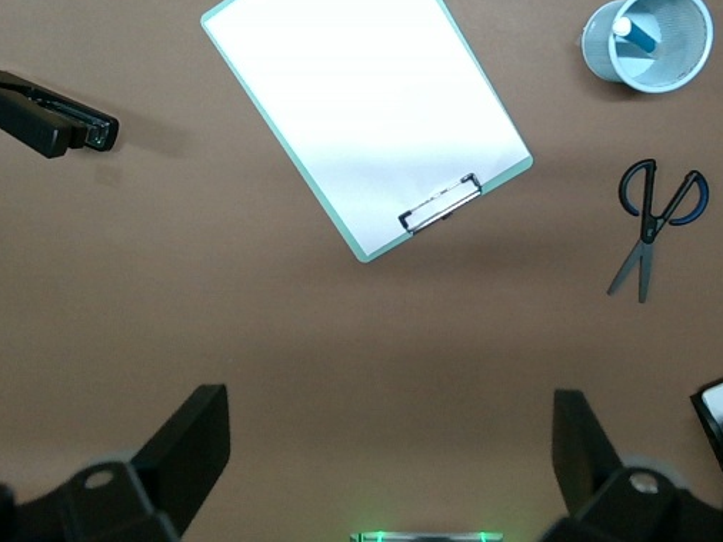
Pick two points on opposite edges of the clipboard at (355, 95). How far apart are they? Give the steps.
Actual size ≈ 22.0 cm
Edge pixels: (282, 143), (458, 29)
Size in the image = √((458 − 282)² + (143 − 29)²) = 210 px
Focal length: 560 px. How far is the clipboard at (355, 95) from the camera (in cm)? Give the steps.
Distance from the camera = focal length × actual size ÷ size in the image = 560 × 22.0 ÷ 210 = 58.7 cm
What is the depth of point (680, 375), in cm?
65.1
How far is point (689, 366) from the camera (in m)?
0.648
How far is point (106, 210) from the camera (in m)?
0.610
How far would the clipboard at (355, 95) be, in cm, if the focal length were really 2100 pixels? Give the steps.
Distance from the camera = focal length × actual size ÷ size in the image = 2100 × 22.0 ÷ 210 = 220.0 cm
